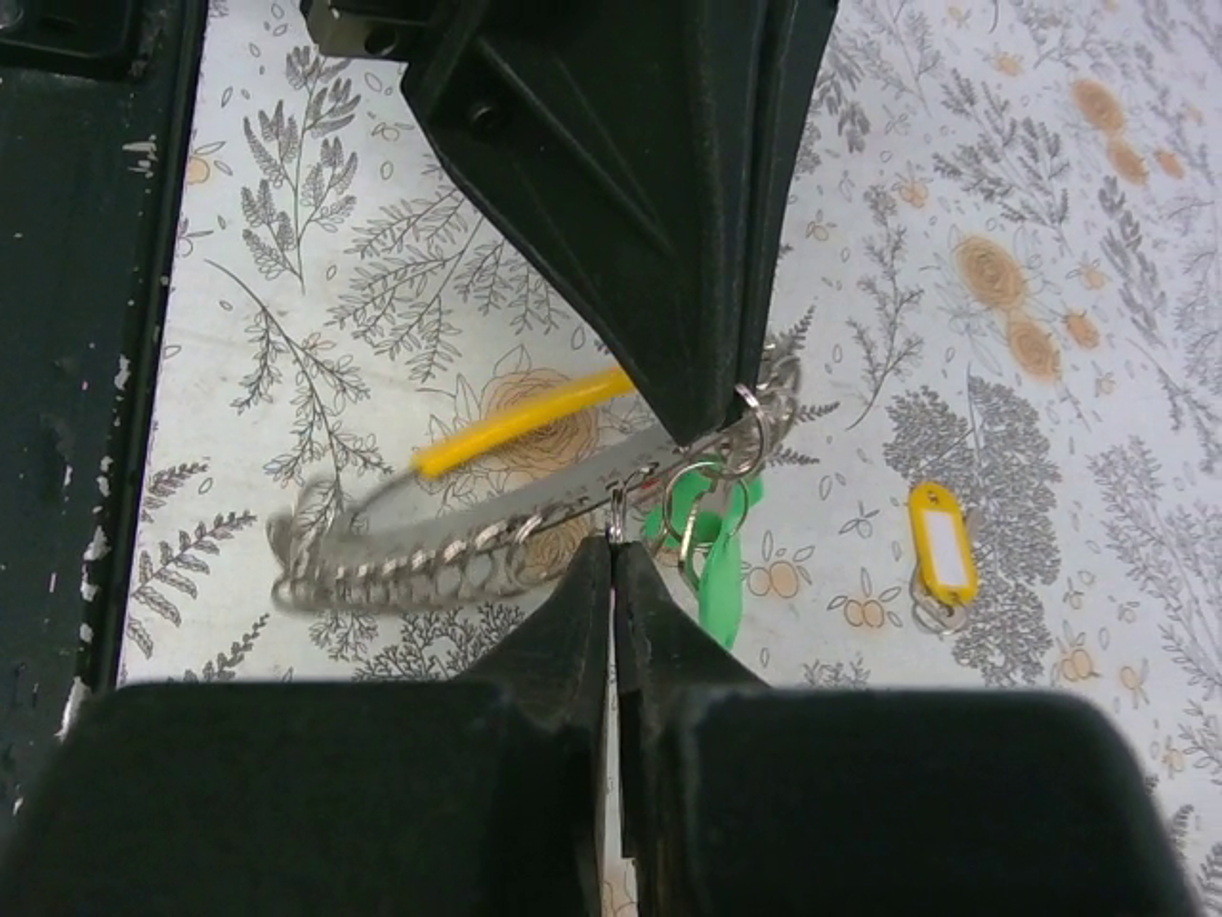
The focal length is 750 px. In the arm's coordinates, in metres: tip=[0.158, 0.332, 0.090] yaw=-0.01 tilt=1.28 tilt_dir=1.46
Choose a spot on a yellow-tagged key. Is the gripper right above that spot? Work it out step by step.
Yellow-tagged key: pixel (940, 530)
Going straight down, the gripper lands at: (527, 631)
Error right in the picture: about 0.156 m
Error up in the picture: about 0.047 m
Picture right, in the arm's axes = (cos(yaw), sin(yaw)) = (cos(-0.01), sin(-0.01)) = (1.000, -0.010)
Picture up, in the arm's axes = (-sin(yaw), cos(yaw)) = (0.010, 1.000)
Move = error right * picture right + error up * picture up = 0.156 * (1.000, -0.010) + 0.047 * (0.010, 1.000) = (0.156, 0.045) m
Target = tip + move = (0.158, 0.332) + (0.156, 0.045) = (0.314, 0.377) m
Distance to move = sqrt(0.156^2 + 0.045^2) = 0.162 m
Lined up (within 0.02 m)? 0.162 >= 0.02, so no
